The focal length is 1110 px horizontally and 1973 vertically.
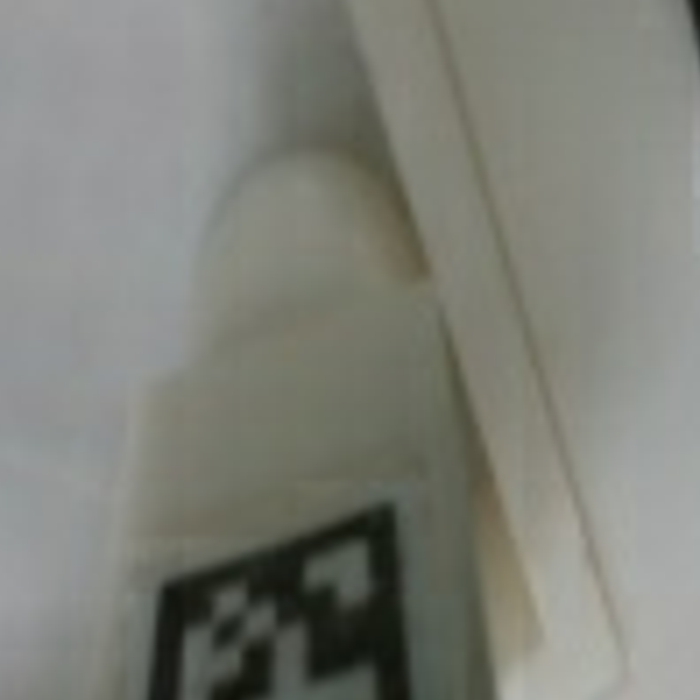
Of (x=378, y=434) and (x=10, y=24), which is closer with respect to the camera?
(x=378, y=434)

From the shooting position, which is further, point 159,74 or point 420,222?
point 159,74

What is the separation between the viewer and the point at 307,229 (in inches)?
5.12

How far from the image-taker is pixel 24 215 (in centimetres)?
13.9

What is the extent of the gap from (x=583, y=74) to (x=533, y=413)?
21 millimetres

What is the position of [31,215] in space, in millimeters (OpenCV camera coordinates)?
(-40, -9, 139)

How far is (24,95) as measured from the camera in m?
0.136

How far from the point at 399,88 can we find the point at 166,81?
0.037 metres

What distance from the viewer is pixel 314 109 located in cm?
13.8

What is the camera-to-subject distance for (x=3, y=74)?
0.135m

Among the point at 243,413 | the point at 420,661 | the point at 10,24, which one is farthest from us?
the point at 10,24

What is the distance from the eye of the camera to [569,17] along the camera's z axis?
0.365ft

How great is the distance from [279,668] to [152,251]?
63mm

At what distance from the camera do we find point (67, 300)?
14.2 centimetres

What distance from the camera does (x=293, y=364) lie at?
0.112 meters

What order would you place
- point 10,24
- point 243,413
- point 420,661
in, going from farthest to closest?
point 10,24 > point 243,413 > point 420,661

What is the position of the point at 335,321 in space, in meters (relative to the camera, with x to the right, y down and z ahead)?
(-0.001, -0.002, 0.116)

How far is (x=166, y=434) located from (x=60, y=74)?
0.127 ft

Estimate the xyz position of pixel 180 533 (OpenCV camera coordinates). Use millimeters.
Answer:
(-15, 9, 99)

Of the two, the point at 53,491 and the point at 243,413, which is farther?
the point at 53,491

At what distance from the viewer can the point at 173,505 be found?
0.335 feet

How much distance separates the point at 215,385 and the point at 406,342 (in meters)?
0.020
